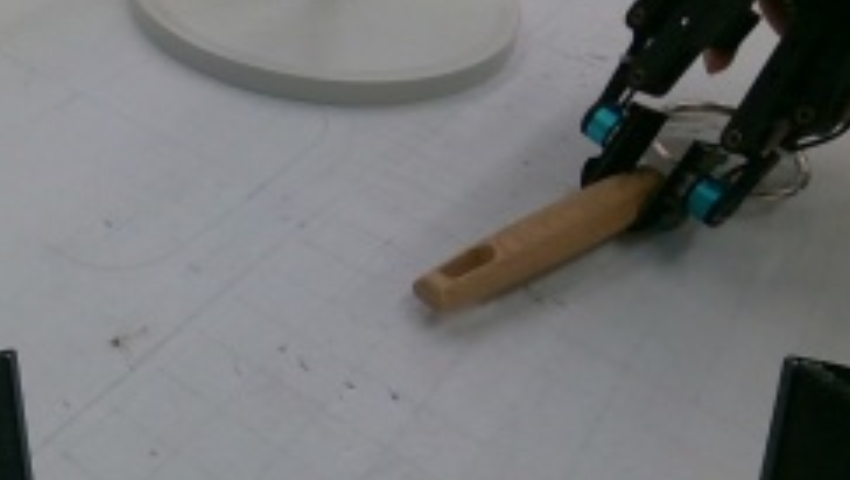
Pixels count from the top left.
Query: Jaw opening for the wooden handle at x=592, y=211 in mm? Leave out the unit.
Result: 21
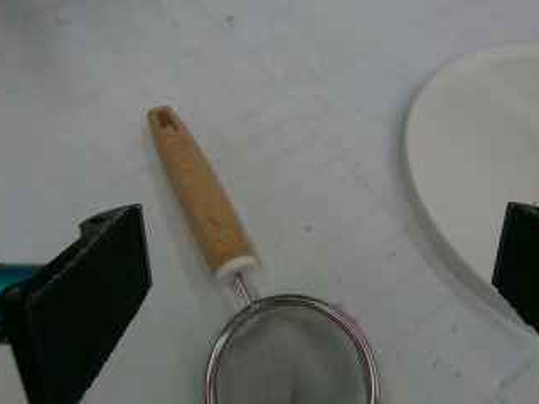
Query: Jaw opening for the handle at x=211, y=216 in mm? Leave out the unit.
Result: 23
